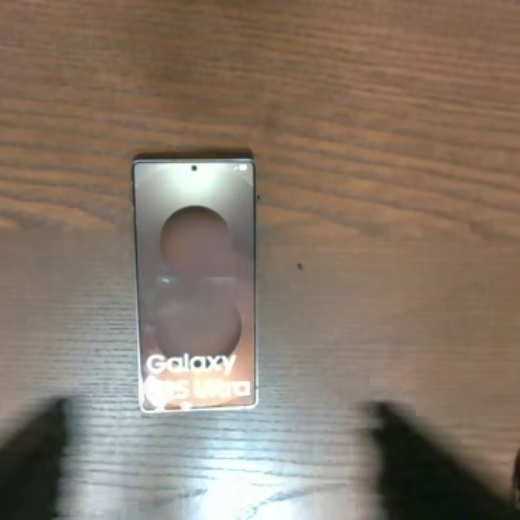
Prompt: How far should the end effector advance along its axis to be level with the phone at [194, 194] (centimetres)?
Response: 21.1 cm.

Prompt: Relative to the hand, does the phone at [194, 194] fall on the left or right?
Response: Left.

